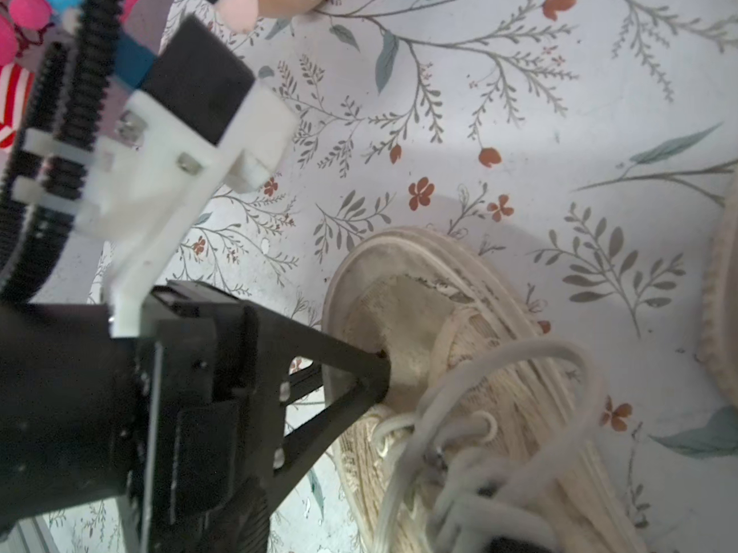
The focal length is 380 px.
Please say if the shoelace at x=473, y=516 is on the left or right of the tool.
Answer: right
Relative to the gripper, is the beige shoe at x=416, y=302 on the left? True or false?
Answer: false
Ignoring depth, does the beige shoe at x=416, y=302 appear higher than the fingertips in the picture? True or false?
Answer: true
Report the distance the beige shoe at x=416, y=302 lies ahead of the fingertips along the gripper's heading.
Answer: 7.5 cm
